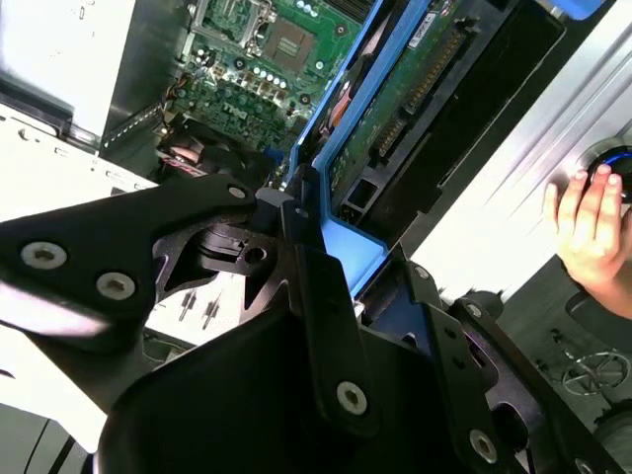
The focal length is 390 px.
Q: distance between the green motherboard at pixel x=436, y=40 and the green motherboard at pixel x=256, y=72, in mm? ~315 mm
